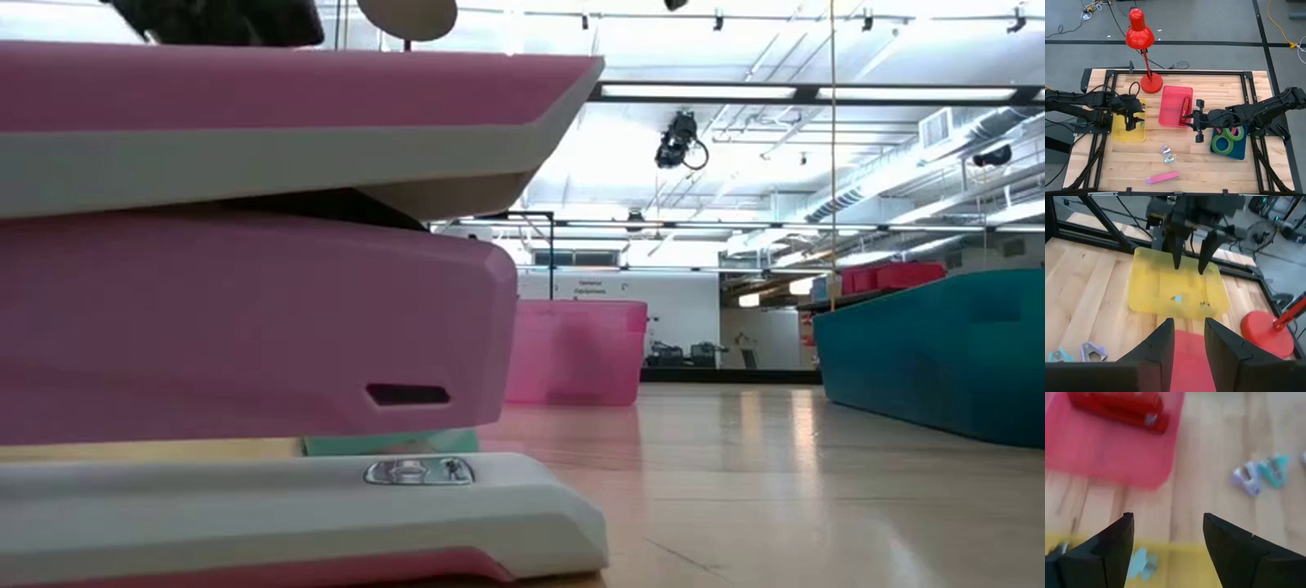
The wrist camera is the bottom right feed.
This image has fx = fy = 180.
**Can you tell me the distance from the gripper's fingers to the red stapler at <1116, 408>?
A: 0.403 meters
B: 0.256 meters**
B: 0.256 meters

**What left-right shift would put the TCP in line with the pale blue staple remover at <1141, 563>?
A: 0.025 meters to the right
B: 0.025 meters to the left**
B: 0.025 meters to the left

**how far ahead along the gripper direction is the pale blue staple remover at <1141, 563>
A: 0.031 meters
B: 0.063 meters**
B: 0.063 meters

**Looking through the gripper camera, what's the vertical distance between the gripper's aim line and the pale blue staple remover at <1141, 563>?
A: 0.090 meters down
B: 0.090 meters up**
A: 0.090 meters down

